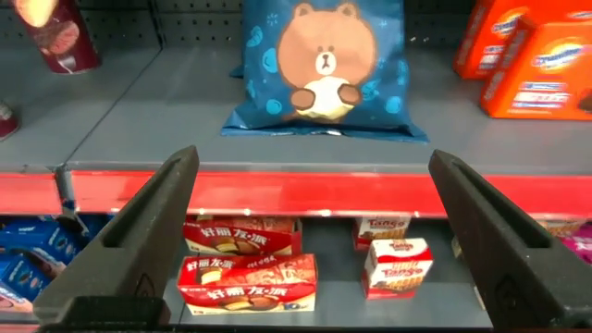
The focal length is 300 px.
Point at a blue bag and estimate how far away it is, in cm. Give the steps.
Location: (323, 64)
Edge pixels: (244, 65), (408, 70)
Size in pixels = √((408 - 244)² + (70 - 65)²) = 164 px
Actual size ≈ 15.8 cm
Distance = focal length · actual size / size in pixels = 300 · 15.8 / 164 = 28.9 cm
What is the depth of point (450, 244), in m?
0.685
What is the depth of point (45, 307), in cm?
6.0
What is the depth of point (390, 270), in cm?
53.6
